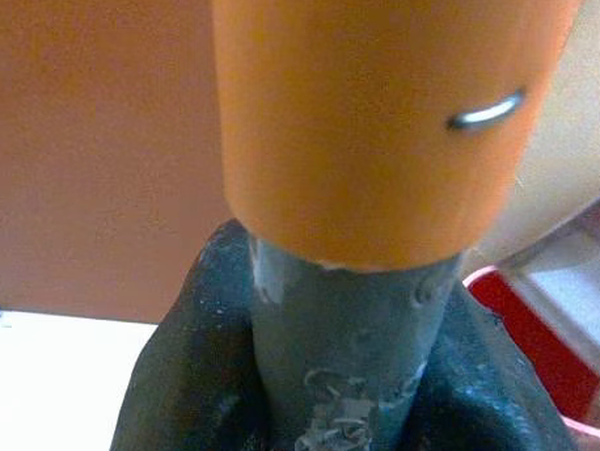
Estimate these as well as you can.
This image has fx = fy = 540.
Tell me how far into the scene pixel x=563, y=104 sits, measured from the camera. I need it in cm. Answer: Its depth is about 68.1 cm.
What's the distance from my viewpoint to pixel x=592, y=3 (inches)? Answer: Depth: 23.5 in.
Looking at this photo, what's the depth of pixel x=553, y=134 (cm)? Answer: 71.1 cm.
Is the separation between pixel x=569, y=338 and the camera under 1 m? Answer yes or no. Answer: Yes.
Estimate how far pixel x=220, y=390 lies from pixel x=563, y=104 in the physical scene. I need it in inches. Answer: approx 28.7 in
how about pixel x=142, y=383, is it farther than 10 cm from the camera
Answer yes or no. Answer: No.
